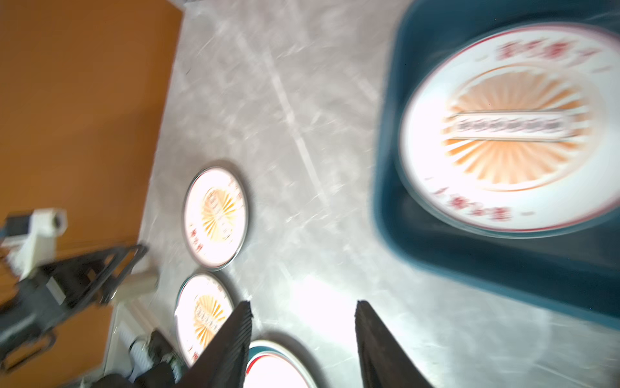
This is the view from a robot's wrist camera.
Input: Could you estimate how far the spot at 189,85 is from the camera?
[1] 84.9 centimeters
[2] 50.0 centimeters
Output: 2
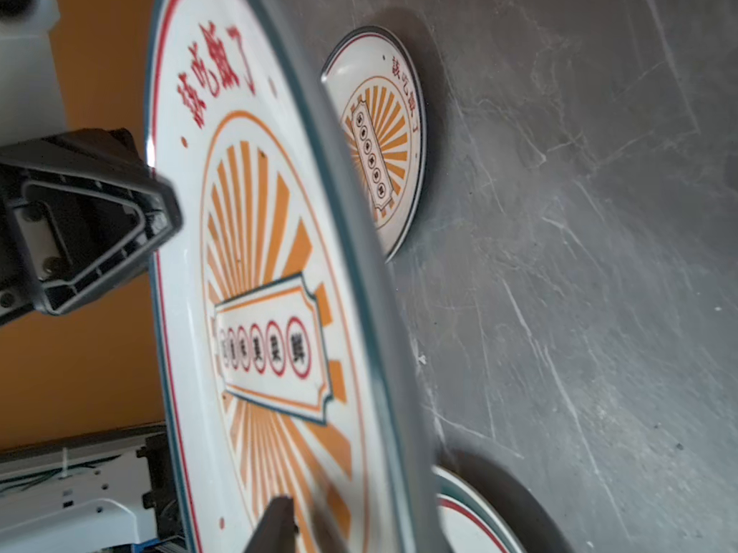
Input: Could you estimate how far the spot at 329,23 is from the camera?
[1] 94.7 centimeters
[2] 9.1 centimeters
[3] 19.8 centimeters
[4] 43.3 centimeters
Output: 4
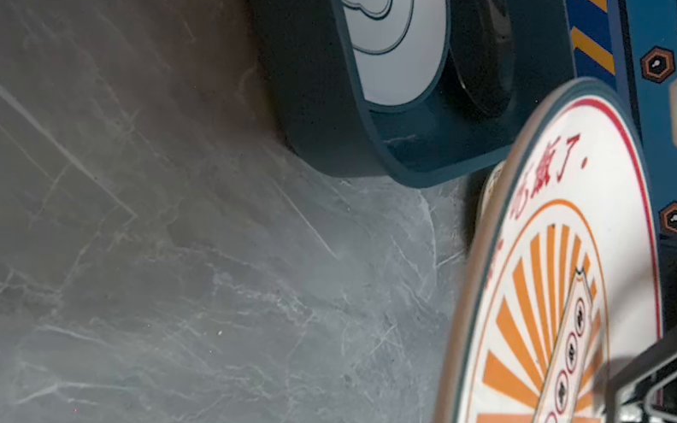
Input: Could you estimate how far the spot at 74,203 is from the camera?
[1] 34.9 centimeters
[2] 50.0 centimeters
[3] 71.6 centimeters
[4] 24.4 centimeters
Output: 4
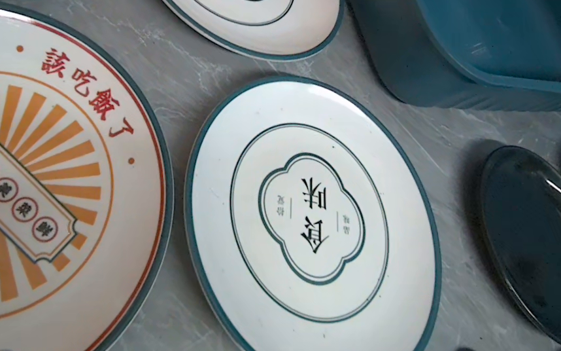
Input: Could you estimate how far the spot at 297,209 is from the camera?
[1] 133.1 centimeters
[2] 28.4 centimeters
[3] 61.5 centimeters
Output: 2
